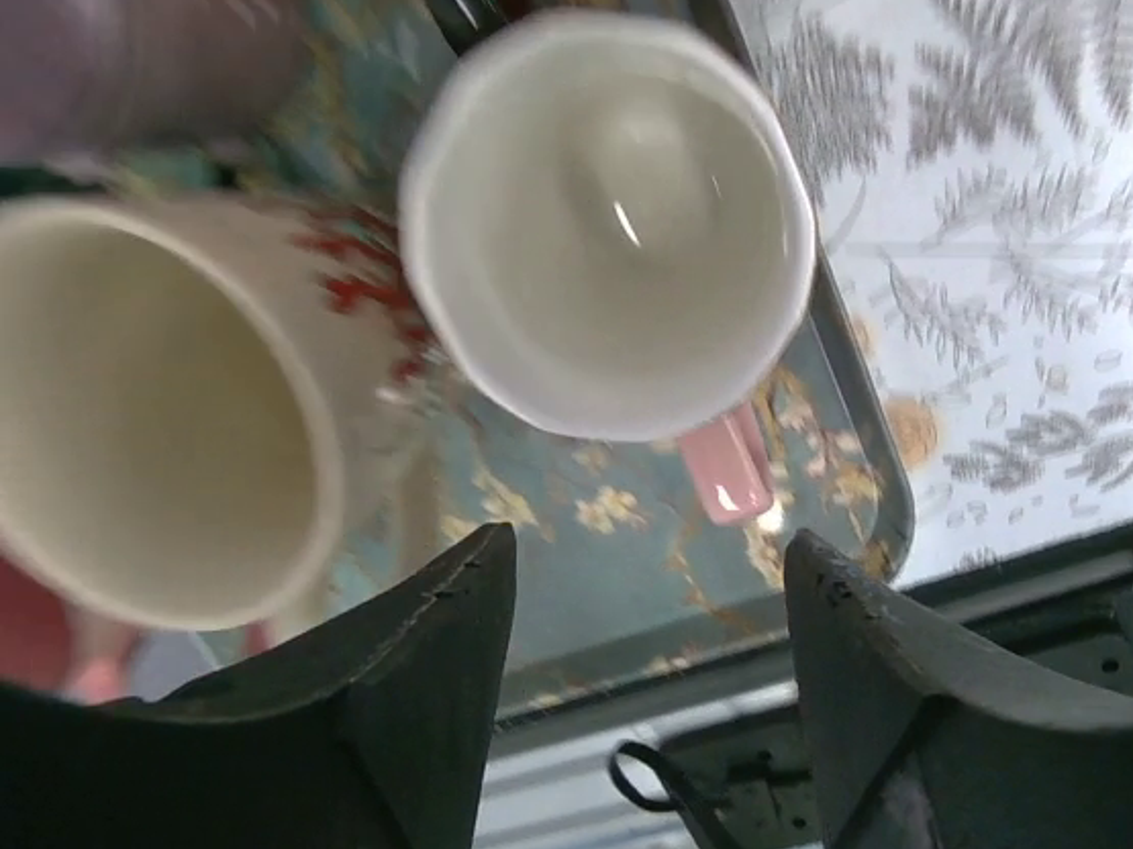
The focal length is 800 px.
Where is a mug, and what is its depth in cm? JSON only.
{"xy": [215, 368], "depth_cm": 20.5}
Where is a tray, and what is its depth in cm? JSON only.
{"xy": [637, 592], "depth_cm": 32.2}
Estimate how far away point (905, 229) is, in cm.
26.1
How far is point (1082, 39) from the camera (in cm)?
23.4
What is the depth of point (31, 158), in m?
0.186
